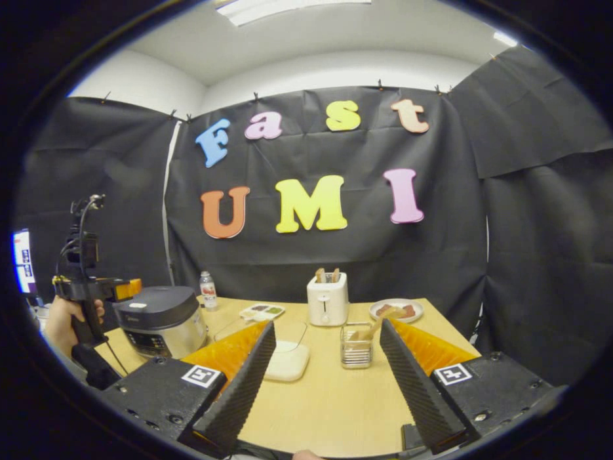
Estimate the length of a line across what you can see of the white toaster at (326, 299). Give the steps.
True size ≈ 13.0 cm
Opposite edges: (308, 300), (347, 298)
Size in the image = √((347 − 308)² + (300 − 298)²) = 39 px
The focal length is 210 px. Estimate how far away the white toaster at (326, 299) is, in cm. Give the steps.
Distance from the camera = focal length × true size / size in the image = 210 × 13.0 / 39 = 70.0 cm
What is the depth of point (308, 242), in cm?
101.6
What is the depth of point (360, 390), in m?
0.322
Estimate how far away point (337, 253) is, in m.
0.988
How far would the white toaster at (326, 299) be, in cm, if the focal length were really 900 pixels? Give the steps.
Distance from the camera = focal length × true size / size in the image = 900 × 13.0 / 39 = 300.0 cm
